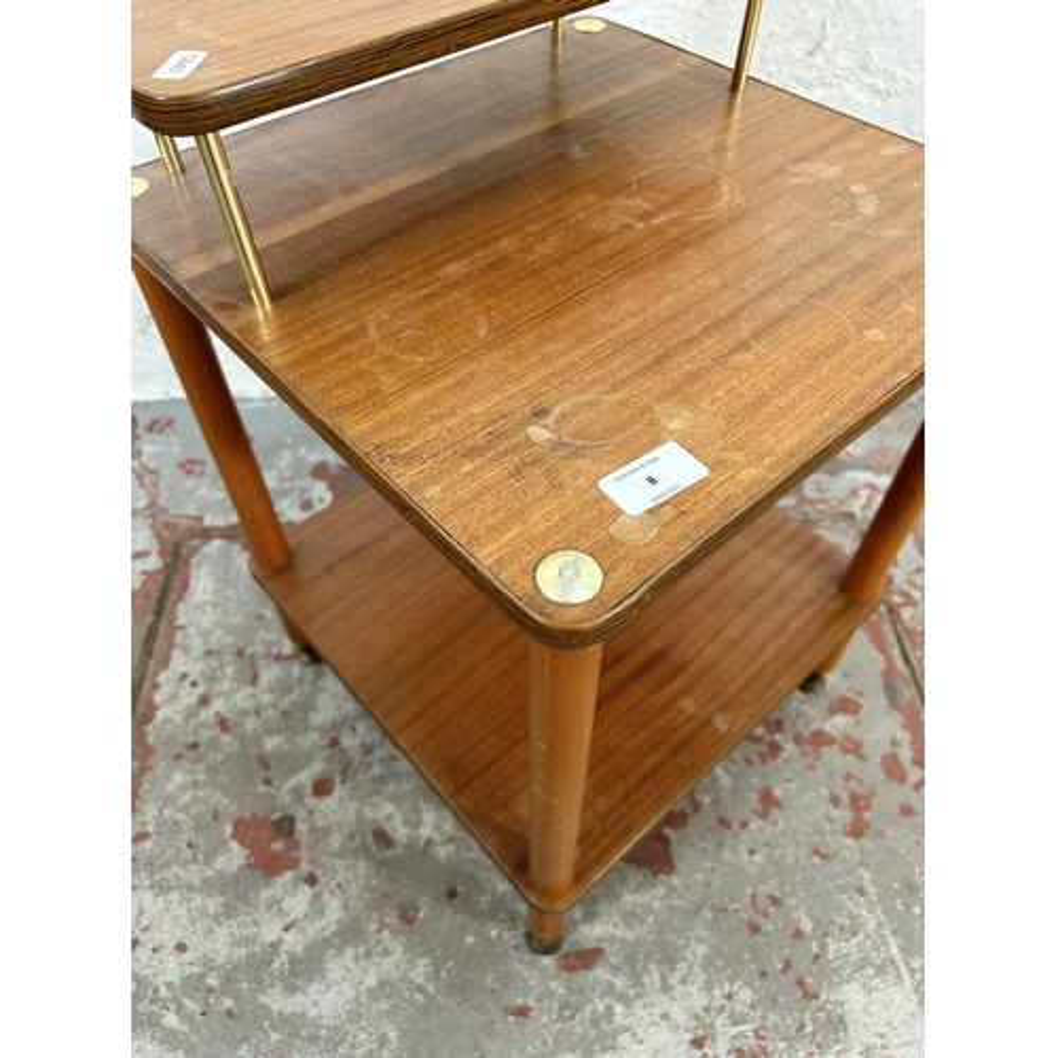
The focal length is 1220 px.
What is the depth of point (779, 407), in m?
0.836
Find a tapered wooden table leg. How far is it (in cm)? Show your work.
Location: (221, 424)
Edges: (136, 263), (305, 640)
Span in pixels = √((305 − 136)² + (640 − 263)²) = 413 px
Real span ≈ 37.9 cm
Depth = focal length × real span ÷ span in pixels = 1220 × 37.9 ÷ 413 = 112.0 cm
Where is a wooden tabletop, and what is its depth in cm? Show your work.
Location: (566, 299)
Edges: (134, 248), (921, 324)
Span in pixels = √((921 − 134)² + (324 − 248)²) = 791 px
Real span ≈ 59.2 cm
Depth = focal length × real span ÷ span in pixels = 1220 × 59.2 ÷ 791 = 91.3 cm
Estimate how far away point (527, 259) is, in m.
0.941
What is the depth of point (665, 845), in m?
1.311
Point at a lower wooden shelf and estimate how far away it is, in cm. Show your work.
Location: (487, 667)
Edges: (314, 646), (800, 680)
Span in pixels = √((800 − 314)² + (680 − 646)²) = 487 px
Real span ≈ 49.8 cm
Depth = focal length × real span ÷ span in pixels = 1220 × 49.8 ÷ 487 = 124.8 cm
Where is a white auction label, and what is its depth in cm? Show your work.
Location: (652, 479)
Edges: (606, 494), (699, 462)
Span in pixels = √((699 − 606)² + (494 − 462)²) = 98 px
Real span ≈ 6.4 cm
Depth = focal length × real span ÷ span in pixels = 1220 × 6.4 ÷ 98 = 79.7 cm
